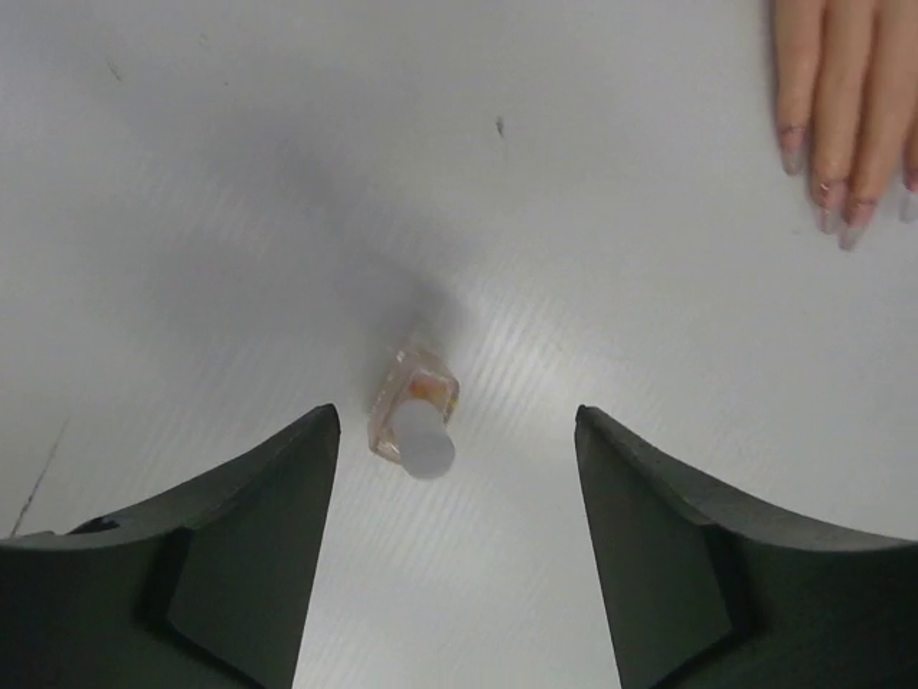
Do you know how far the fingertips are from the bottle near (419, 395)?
0.057 meters, roughly.
